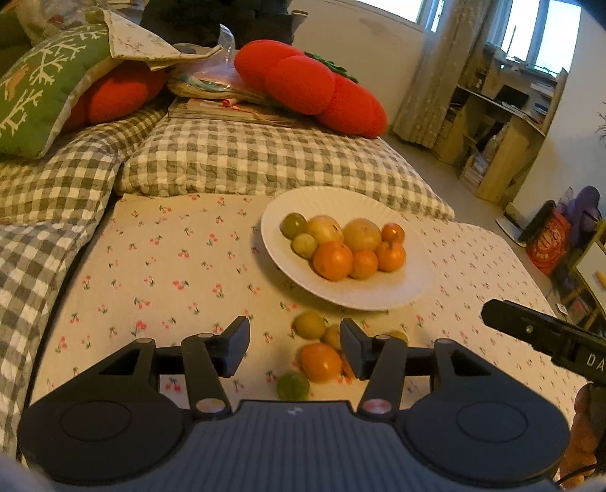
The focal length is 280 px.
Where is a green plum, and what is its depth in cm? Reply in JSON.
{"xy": [292, 386], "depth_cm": 20.8}
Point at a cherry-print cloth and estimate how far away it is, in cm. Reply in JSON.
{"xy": [158, 273], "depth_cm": 28.2}
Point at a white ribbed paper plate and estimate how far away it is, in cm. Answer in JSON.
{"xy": [409, 288], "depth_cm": 29.1}
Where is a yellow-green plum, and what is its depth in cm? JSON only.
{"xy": [309, 324], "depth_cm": 25.6}
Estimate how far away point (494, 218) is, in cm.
150.3
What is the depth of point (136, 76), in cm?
39.7
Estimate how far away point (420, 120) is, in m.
1.956
